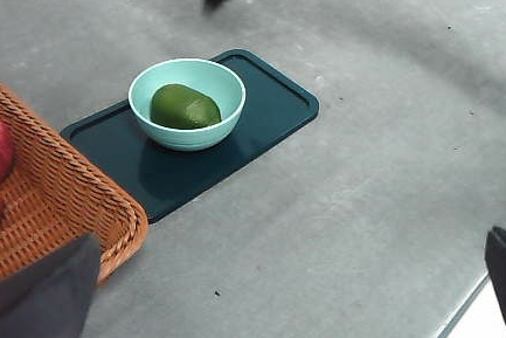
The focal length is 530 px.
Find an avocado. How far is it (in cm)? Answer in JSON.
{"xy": [181, 105], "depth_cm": 56.4}
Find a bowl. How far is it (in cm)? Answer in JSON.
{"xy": [207, 76], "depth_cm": 60.9}
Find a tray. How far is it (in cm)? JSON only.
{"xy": [163, 178], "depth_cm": 55.0}
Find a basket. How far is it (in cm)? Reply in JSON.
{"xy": [59, 199], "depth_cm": 49.4}
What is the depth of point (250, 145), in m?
0.596
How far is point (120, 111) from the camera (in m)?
0.620
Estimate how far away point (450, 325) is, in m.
0.463
